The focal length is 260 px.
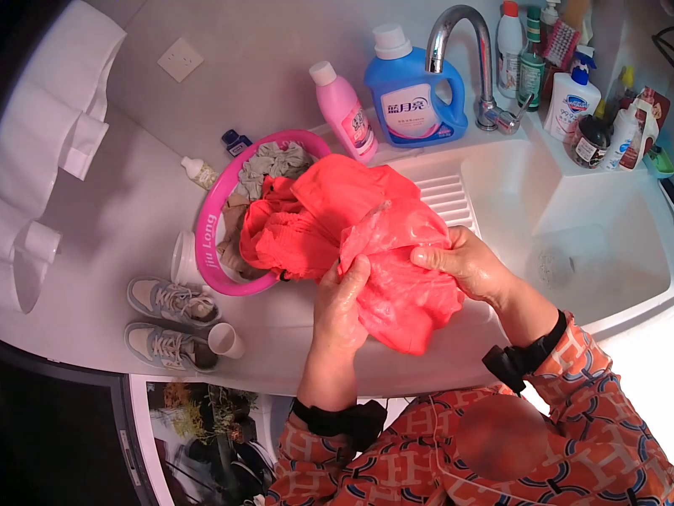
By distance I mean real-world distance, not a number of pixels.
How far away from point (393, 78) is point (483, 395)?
0.50 m

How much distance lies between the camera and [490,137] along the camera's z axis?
460mm

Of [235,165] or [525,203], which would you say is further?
[235,165]

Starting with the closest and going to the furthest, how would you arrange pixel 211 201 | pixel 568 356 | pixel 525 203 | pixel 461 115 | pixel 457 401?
pixel 568 356 → pixel 457 401 → pixel 461 115 → pixel 525 203 → pixel 211 201

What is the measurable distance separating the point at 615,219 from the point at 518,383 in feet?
1.68

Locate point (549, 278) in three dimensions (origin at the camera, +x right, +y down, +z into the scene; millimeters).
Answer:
(489, 57, 450)

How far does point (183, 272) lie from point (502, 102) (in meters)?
0.81

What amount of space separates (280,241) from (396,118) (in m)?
0.31

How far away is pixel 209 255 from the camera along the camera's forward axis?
51.5cm

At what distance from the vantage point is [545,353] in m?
0.20

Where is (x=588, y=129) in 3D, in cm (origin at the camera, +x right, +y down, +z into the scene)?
(38.5, -20.5, 22.1)

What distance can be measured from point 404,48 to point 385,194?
10.96 inches

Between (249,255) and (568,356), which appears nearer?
(568,356)

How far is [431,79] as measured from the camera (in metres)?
0.34

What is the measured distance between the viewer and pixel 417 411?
29.6cm

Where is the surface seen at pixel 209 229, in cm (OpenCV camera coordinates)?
(-30.1, -5.6, 55.2)

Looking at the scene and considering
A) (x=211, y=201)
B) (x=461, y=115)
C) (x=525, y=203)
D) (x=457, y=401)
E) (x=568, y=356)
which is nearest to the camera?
(x=568, y=356)

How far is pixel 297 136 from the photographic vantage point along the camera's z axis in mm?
493

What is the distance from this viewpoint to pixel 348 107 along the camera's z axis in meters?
0.41

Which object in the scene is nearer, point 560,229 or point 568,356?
point 568,356

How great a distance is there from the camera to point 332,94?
388 millimetres

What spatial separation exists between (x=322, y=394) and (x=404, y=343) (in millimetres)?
123

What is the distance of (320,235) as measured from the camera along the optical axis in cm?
35.2
